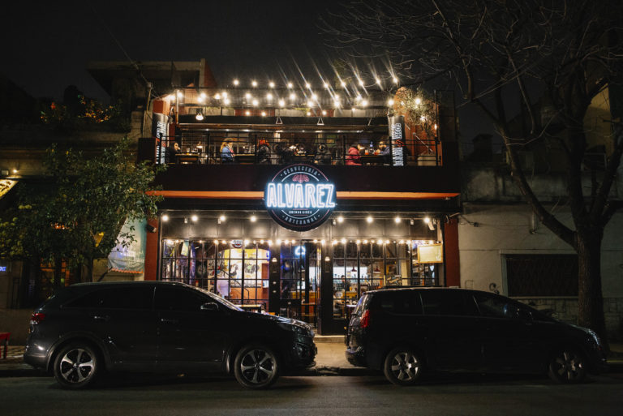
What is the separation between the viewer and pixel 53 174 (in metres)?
11.0

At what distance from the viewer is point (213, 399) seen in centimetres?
697

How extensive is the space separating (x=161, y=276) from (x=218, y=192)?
10.6 feet

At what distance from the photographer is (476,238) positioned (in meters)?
14.4

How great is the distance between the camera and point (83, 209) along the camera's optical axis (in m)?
10.3

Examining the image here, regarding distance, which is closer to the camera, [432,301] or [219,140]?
[432,301]

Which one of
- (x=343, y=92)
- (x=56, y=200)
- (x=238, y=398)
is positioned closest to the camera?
(x=238, y=398)

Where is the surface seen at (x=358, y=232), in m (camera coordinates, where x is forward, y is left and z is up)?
(14.70, -1.53, -0.80)

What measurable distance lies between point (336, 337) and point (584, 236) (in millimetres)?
7373

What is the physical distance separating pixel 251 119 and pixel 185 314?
10.7m

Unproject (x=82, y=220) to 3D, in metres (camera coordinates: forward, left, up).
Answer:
(10.79, 5.51, -0.31)

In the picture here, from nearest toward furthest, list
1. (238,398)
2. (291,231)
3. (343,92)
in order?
(238,398), (291,231), (343,92)

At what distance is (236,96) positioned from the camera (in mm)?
17312

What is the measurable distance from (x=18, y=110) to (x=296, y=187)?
1666 cm

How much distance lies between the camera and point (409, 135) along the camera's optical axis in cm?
1612

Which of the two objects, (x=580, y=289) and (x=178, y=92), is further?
(x=178, y=92)

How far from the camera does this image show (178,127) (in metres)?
16.8

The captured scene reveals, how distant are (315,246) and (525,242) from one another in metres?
6.81

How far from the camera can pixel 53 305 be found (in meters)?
7.91

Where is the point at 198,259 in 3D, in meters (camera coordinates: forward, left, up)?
(14.68, 3.70, -1.67)

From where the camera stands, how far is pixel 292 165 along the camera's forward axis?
537 inches

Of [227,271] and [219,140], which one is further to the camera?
[219,140]

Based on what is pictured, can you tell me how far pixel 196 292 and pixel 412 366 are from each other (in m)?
4.16
